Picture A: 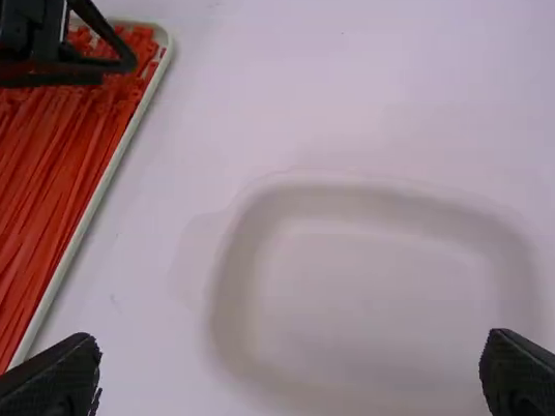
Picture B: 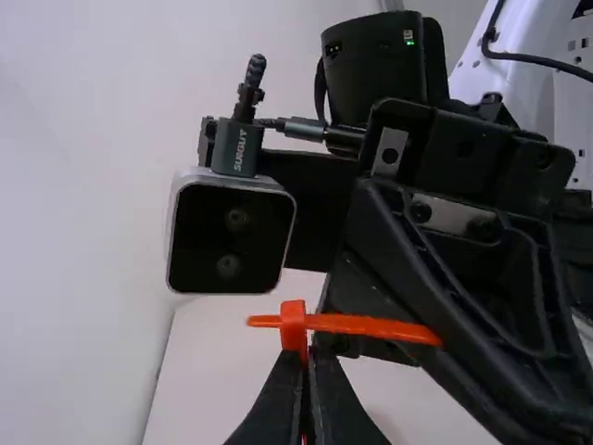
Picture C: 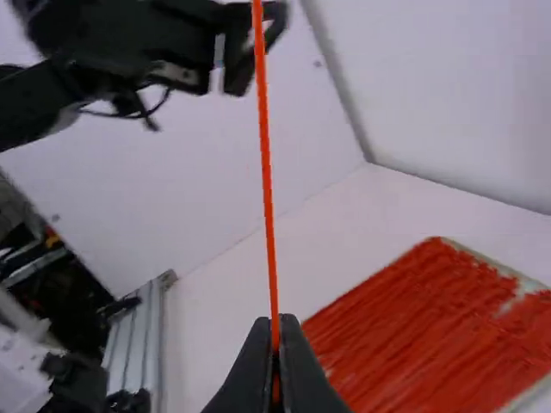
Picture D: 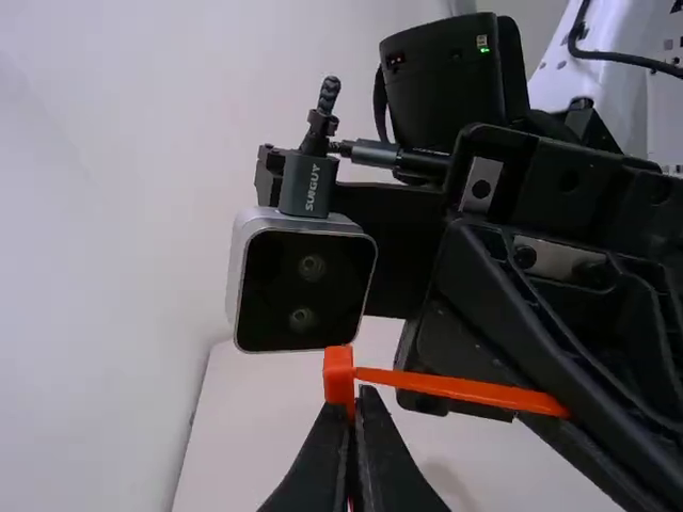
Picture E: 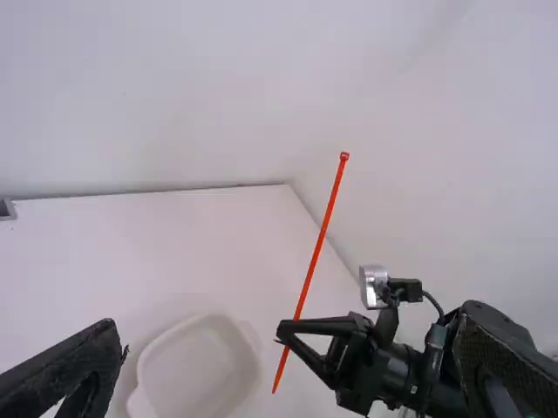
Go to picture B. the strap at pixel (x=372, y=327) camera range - 0.084 meters
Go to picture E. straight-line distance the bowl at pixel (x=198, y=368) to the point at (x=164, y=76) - 0.425 meters
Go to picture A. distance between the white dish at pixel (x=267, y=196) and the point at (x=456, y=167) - 0.139 meters
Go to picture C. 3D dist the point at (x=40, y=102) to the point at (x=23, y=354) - 0.277 meters
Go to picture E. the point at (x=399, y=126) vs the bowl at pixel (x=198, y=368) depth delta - 0.423 meters
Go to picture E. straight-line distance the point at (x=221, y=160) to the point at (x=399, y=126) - 0.500 meters
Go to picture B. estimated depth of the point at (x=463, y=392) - 0.070 meters
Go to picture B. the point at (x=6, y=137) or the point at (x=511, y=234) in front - The point at (x=511, y=234)
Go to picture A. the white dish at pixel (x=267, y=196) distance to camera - 0.269 meters
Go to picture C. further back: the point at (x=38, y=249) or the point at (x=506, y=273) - The point at (x=38, y=249)
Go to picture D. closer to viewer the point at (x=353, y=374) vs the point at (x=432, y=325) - The point at (x=353, y=374)
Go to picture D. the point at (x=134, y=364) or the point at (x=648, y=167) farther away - The point at (x=134, y=364)
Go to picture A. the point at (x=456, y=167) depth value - 0.289 meters
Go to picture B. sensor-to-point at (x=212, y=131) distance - 0.145 meters
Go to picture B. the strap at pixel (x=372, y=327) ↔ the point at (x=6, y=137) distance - 0.825 meters
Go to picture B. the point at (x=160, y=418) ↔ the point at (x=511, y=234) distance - 0.703 meters
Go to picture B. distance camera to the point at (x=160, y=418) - 0.637 meters
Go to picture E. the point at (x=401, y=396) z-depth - 0.319 meters
